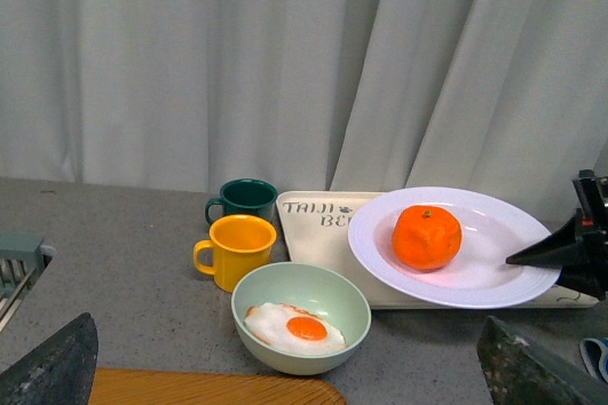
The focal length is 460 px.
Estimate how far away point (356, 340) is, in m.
0.438
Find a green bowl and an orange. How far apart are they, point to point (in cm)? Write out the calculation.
Green bowl: pixel (315, 288), depth ~ 50.3 cm
Orange: pixel (427, 233), depth ~ 51.0 cm
Gap in the image plane ~ 14.1 cm
Depth gap = 51.0 - 50.3 = 0.7 cm
Total distance = sqrt(gap in the image plane**2 + depth gap**2) = sqrt(14.1**2 + 0.7**2) = 14.1 cm
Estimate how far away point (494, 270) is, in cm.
51.1
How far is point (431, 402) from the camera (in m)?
0.429
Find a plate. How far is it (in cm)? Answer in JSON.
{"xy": [478, 280], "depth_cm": 50.3}
